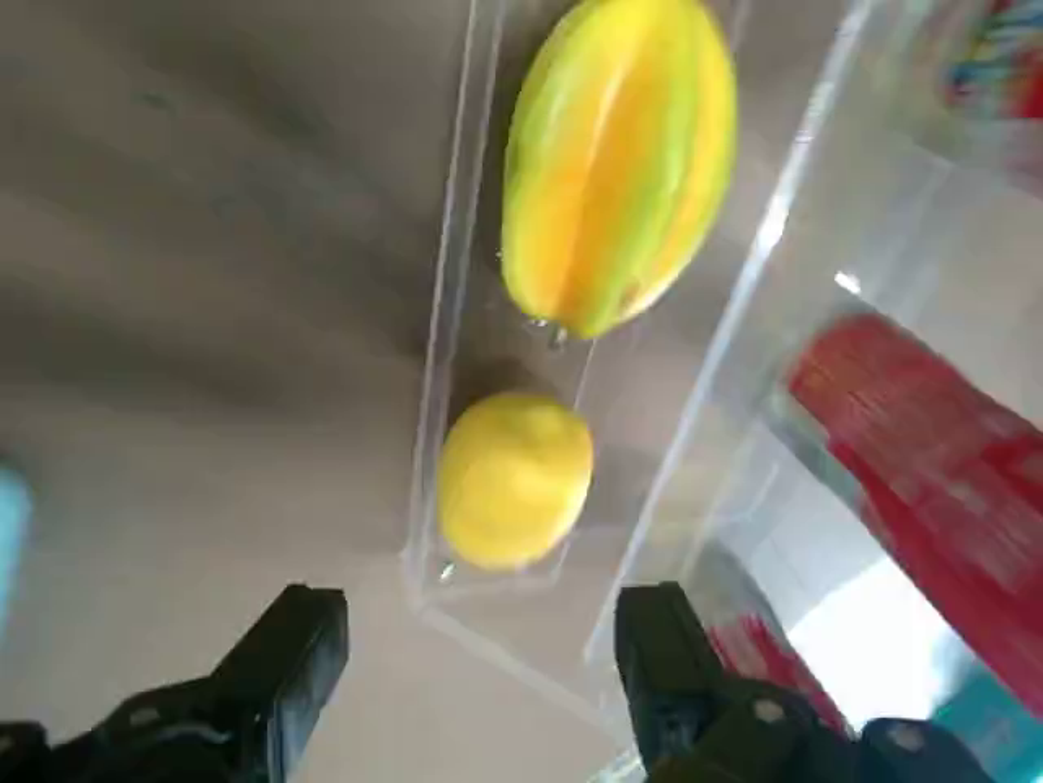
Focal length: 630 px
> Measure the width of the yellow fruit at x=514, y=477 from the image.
6.5cm.
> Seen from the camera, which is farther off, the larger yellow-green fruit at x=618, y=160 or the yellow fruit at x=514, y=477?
The yellow fruit.
